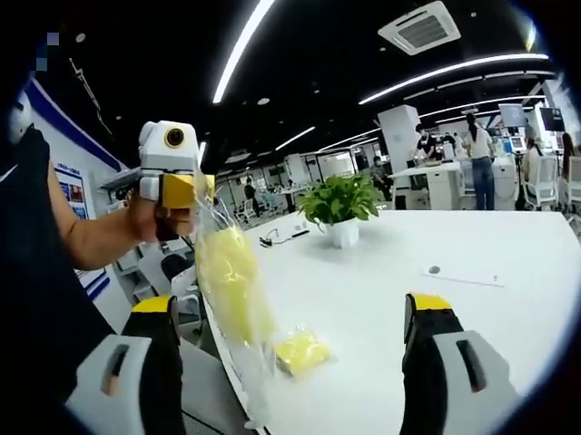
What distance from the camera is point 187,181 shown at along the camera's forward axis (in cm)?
11.6

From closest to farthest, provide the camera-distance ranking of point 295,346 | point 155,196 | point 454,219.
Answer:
point 155,196
point 295,346
point 454,219

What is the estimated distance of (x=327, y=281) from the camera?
0.625 metres

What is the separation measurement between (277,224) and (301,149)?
4.762 metres

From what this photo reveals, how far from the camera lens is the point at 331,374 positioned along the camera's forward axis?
261 mm

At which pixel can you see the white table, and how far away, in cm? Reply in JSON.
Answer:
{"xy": [380, 272], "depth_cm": 57.4}

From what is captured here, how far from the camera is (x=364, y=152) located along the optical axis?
5.452 metres

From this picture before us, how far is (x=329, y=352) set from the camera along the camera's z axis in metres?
0.322

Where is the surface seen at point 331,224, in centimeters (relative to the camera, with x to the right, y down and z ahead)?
(17.0, 4.1, 80.1)

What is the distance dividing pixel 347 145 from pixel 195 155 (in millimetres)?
6105

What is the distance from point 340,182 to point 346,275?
0.379m

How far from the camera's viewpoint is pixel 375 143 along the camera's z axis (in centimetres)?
522.5

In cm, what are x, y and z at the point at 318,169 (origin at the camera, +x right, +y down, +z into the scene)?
(81.5, -142.1, 578.6)

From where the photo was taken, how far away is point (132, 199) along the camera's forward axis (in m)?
0.181

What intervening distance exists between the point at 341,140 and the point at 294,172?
1791mm

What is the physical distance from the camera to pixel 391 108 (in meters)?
4.152

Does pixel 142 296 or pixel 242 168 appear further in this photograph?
pixel 242 168

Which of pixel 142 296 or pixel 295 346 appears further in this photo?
pixel 142 296
